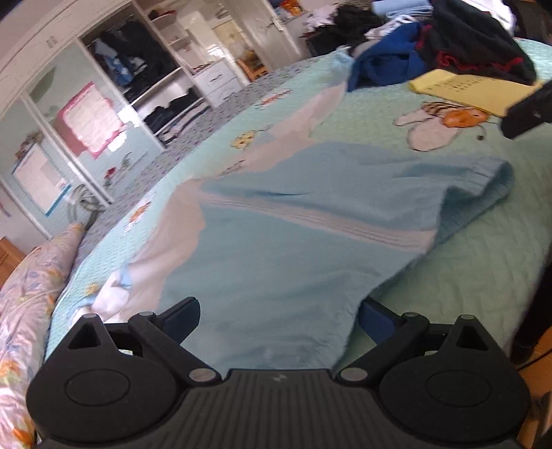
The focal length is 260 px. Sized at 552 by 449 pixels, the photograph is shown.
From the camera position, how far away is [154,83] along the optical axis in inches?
78.47

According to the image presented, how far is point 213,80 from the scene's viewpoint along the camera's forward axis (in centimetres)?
219.6

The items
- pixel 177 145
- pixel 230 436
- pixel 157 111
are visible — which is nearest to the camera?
pixel 230 436

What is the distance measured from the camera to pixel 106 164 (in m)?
1.979

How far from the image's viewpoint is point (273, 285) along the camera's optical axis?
211 millimetres

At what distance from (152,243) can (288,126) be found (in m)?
0.353

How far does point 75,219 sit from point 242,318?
104.83 inches

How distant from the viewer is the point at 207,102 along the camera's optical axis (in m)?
2.327

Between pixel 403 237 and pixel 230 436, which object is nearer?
pixel 230 436

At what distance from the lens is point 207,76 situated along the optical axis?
214.8 centimetres

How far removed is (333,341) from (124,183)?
8.455 feet

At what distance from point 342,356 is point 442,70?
50.1 cm

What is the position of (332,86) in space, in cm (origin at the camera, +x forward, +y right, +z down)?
(51.9, 12.5, -35.7)

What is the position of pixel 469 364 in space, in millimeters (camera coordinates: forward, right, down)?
(54, 56, 37)

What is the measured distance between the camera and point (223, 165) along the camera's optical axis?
549 millimetres

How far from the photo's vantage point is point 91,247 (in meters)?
0.940

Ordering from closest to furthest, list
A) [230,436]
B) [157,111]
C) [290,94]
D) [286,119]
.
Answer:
[230,436] < [286,119] < [290,94] < [157,111]

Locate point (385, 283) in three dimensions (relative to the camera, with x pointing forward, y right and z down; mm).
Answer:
(169, 74, 31)

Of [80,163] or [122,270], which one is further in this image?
[80,163]

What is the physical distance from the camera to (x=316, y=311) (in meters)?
0.174

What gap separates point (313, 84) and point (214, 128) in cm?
47.4

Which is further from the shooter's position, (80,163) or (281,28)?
(281,28)

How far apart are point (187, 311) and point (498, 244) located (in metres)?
0.205
